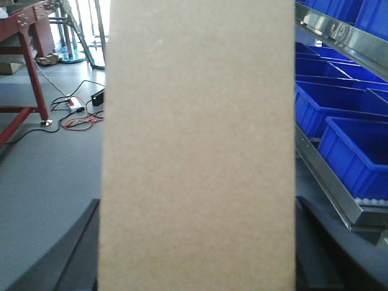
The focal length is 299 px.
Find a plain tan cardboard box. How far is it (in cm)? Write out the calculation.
Pixel: (197, 121)
Edge pixels: (103, 145), (294, 145)
Size in pixels = 294 - 103 = 191 px
Real size ~ 5.0 cm
Distance = focal length * real size / size in pixels = 299 * 5.0 / 191 = 7.8 cm
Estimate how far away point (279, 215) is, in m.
0.08
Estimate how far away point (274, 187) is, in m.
0.08
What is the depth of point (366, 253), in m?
0.07
